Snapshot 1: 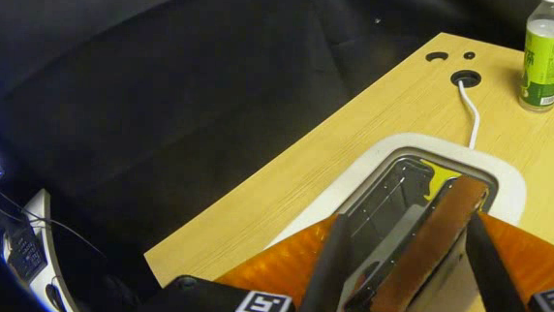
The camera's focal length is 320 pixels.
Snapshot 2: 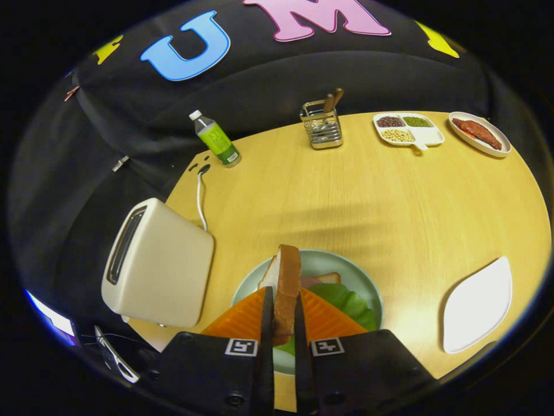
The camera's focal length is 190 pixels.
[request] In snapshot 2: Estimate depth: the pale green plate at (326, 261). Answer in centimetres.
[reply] 22.6
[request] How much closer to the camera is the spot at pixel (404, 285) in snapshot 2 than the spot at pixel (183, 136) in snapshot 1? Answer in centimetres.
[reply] 54.4
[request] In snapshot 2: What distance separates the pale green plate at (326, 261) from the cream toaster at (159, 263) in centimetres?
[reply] 22.3
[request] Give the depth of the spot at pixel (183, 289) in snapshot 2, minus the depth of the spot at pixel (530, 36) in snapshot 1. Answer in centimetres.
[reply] -4.7
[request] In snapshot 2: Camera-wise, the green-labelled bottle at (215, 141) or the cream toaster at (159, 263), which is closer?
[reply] cream toaster
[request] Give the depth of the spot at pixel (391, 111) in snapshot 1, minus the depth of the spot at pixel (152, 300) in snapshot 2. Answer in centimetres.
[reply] 29.2
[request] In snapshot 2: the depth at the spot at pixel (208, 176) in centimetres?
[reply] 55.0
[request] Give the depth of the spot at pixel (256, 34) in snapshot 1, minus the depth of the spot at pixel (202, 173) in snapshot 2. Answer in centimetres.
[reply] 9.8
